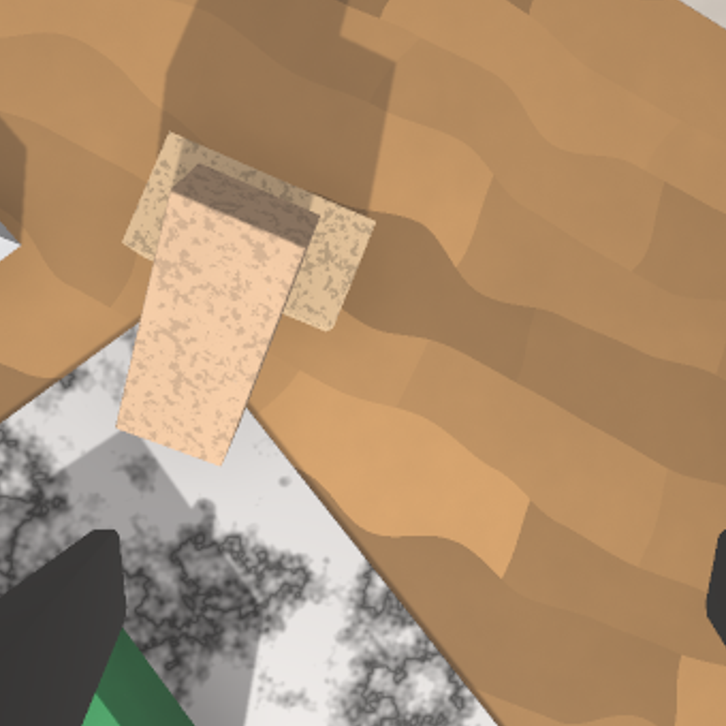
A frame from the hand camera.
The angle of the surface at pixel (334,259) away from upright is 90°.
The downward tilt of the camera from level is 83°.
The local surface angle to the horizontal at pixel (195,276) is 37°.
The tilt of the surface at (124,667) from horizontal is 90°.
